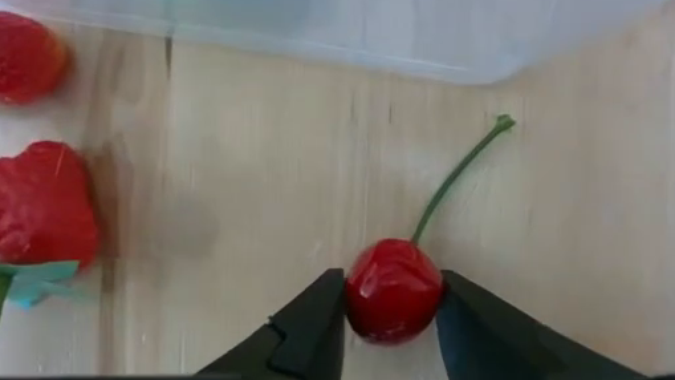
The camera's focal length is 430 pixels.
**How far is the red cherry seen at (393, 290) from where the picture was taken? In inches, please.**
3.3

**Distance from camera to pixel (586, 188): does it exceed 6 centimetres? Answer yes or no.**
Yes

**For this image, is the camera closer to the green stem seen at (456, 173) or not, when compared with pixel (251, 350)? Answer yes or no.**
No

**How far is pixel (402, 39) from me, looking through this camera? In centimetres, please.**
11.5

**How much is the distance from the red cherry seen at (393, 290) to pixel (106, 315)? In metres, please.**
0.077

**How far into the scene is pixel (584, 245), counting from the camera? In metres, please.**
0.109

